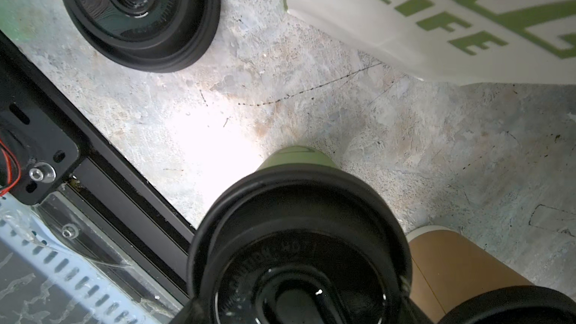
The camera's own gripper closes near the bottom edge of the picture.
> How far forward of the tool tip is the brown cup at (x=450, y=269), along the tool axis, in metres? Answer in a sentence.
Depth-wise, along the approach, the brown cup at (x=450, y=269) lies in front of the fingers by 0.055 metres.
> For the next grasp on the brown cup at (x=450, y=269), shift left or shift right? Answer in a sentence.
In this image, the brown cup at (x=450, y=269) sits on the gripper's right.
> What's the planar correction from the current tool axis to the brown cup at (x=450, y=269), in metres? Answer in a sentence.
In the gripper's own frame, pointing the fingers straight at the brown cup at (x=450, y=269) calls for a shift of 0.098 metres to the right and 0.040 metres down.
